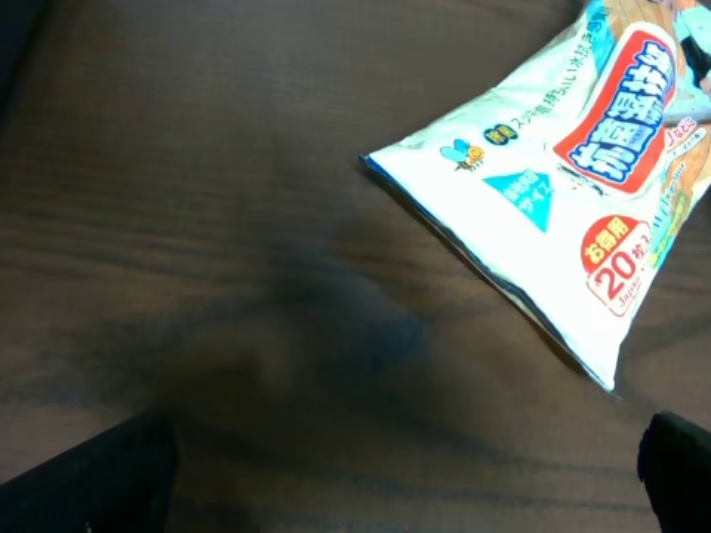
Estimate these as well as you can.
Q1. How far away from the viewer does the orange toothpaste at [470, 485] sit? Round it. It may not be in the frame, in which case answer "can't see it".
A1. can't see it

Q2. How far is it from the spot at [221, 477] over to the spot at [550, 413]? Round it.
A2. 5 inches

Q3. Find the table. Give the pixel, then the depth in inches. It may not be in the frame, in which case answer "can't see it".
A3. [298, 320], 7 inches

